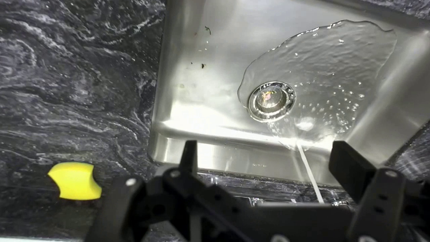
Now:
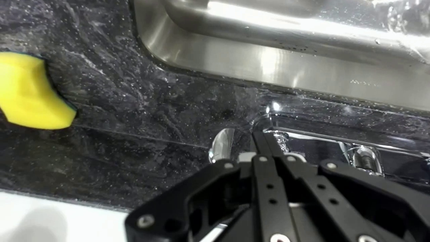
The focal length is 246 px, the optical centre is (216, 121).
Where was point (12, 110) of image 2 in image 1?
[65, 190]
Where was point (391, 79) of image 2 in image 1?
[273, 160]
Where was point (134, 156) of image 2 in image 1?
hidden
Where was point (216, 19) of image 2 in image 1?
[183, 131]
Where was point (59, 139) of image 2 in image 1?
[89, 205]
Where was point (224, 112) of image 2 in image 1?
hidden
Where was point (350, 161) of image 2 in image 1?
[252, 205]
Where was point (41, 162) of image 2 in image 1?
[81, 221]
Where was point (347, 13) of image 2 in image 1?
[250, 126]
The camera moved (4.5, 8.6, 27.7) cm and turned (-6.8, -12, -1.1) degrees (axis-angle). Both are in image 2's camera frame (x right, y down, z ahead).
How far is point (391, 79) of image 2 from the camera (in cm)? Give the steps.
Match in image 1: (273, 160)
Lens distortion: small
Without the rotation = (273, 160) rotated by (6.8, 12, 1.1) degrees = (329, 134)
Parallax in x = 329 - 391 = -62 px
Pixels from centre = 329 - 216 = 113 px
Depth = (focal length * move right - pixels from centre * move ahead) / parallax = (246 * 4.5 - 113 * 27.7) / (-62) = (1107 - 3130.1) / (-62) = -2023.1 / (-62) = 32.6 cm
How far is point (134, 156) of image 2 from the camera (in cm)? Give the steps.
Match in image 1: hidden, so can't triangulate
Depth by eye: about 32.0 cm
